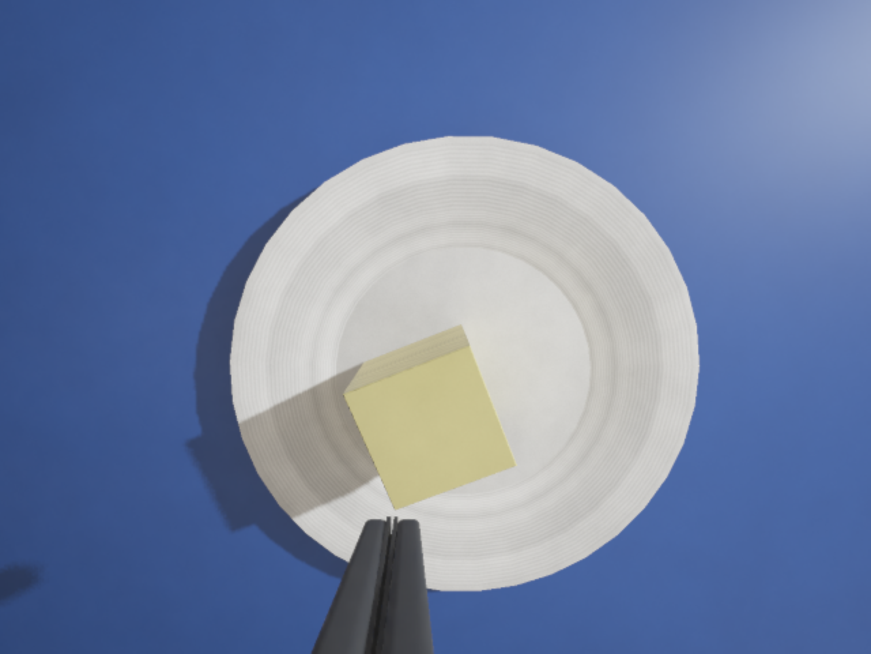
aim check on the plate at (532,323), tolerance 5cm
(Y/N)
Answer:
N
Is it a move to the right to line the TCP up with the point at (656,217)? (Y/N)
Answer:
Y
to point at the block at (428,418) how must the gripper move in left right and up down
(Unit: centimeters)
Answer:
0.9cm right, 0.8cm up
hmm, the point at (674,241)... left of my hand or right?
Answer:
Right
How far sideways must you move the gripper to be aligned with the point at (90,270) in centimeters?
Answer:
17.1cm left
